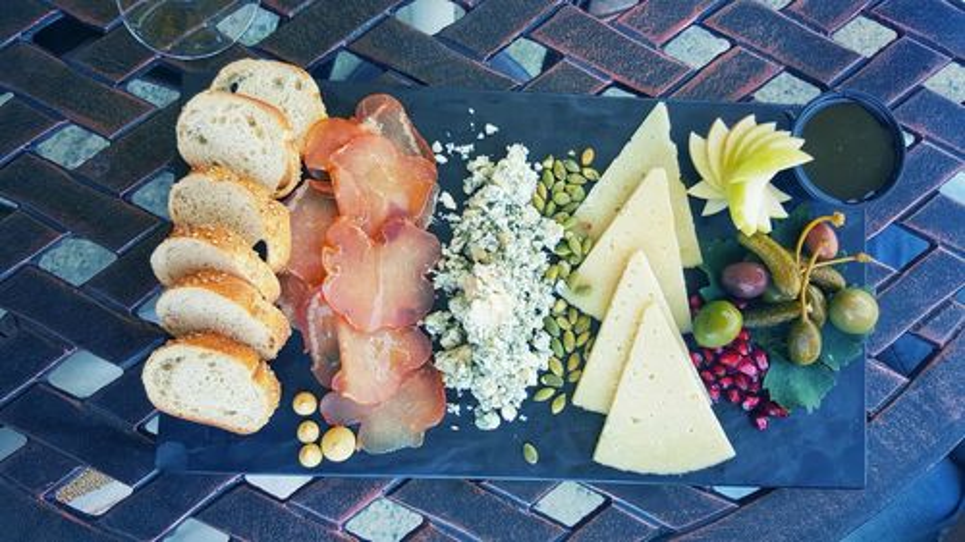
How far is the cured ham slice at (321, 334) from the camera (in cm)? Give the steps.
Opposite edges: (314, 292), (326, 388)
Real size ≈ 5.3 cm
Apparent size = sqrt((326 - 314)^2 + (388 - 292)^2) = 97 px
Focal length ≈ 850 px
Distance from the camera = focal length * real size / apparent size = 850 * 5.3 / 97 = 46.4 cm
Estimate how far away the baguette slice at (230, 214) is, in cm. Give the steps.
Opposite edges: (171, 187), (291, 243)
Real size ≈ 7.0 cm
Apparent size = sqrt((291 - 171)^2 + (243 - 187)^2) = 132 px
Distance from the camera = focal length * real size / apparent size = 850 * 7.0 / 132 = 45.1 cm
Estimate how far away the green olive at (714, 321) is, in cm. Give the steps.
Opposite edges: (692, 324), (743, 324)
Real size ≈ 2.7 cm
Apparent size = 743 - 692 = 51 px
Distance from the camera = focal length * real size / apparent size = 850 * 2.7 / 51 = 45.0 cm
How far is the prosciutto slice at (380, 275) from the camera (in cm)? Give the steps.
Opposite edges: (322, 257), (439, 257)
Real size ≈ 6.4 cm
Apparent size = 439 - 322 = 117 px
Distance from the camera = focal length * real size / apparent size = 850 * 6.4 / 117 = 46.5 cm
